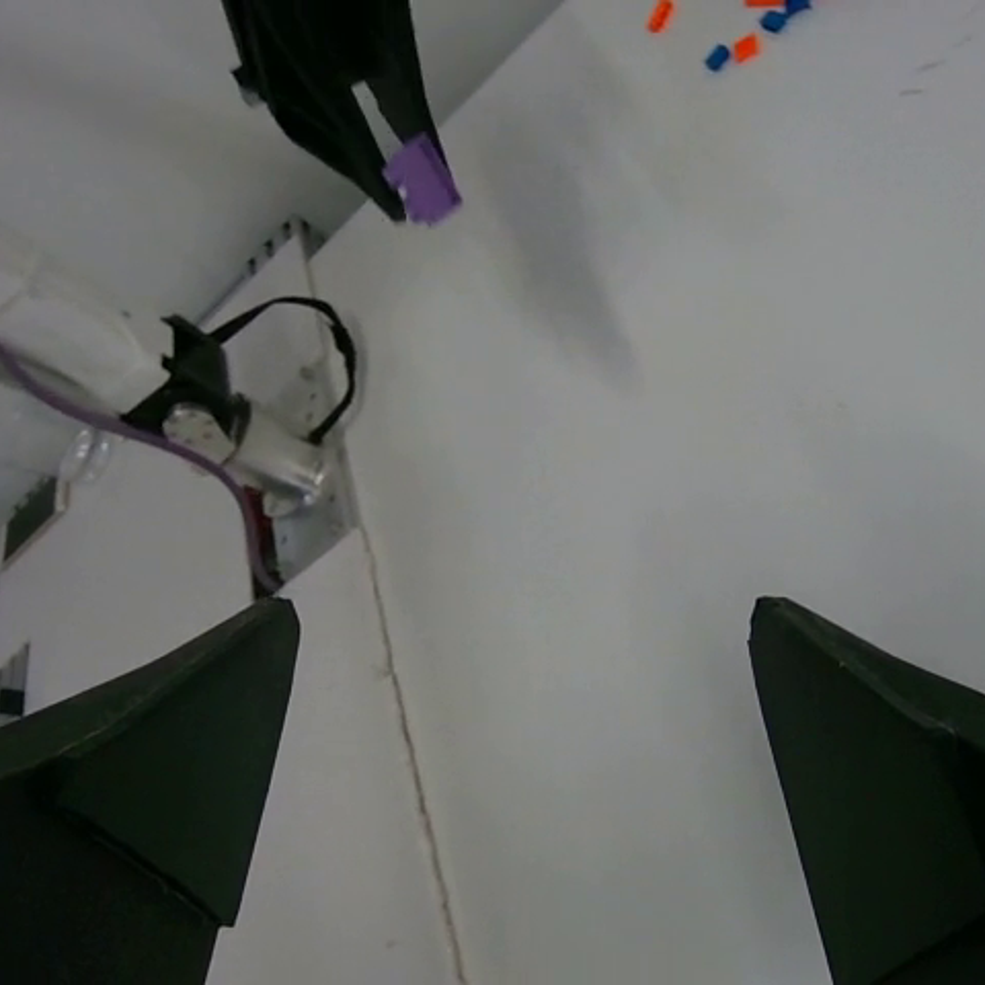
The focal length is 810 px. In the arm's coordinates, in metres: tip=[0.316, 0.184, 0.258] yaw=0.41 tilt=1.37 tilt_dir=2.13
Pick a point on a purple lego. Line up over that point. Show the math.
Purple lego: at (419, 175)
Going straight down, the gripper lands at: (900, 775)
Gap right in the image: about -0.090 m
Gap up in the image: about 0.221 m
Image right, in the arm's axes = (cos(yaw), sin(yaw)) = (cos(0.41), sin(0.41)) = (0.917, 0.399)
Image up, in the arm's axes = (-sin(yaw), cos(yaw)) = (-0.399, 0.917)
Move = gap right * image right + gap up * image up = -0.090 * (0.917, 0.399) + 0.221 * (-0.399, 0.917) = (-0.171, 0.167) m
Target = tip + move = (0.316, 0.184) + (-0.171, 0.167) = (0.145, 0.351) m
Length of the move = sqrt((-0.171)^2 + 0.167^2) = 0.239 m
Lined up to begin with (within 0.02 m)? 0.239 >= 0.02, so no
